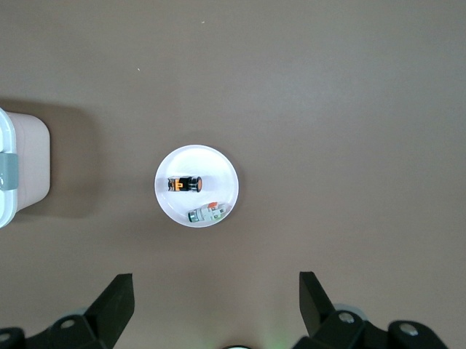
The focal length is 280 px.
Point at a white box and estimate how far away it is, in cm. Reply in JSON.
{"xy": [22, 171], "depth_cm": 52.6}
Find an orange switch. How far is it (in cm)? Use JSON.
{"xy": [183, 183], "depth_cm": 59.2}
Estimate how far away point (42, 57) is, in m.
0.601
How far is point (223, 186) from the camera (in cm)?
62.6
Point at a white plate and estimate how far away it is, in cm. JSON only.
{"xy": [218, 163], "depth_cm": 61.8}
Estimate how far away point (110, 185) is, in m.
0.640
